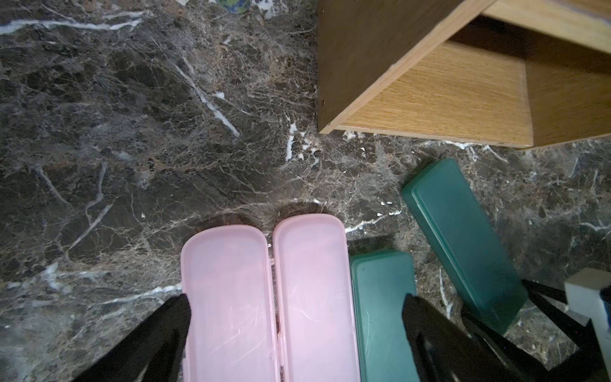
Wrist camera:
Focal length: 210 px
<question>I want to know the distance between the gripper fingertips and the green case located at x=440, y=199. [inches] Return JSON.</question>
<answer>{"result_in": 8.7}</answer>
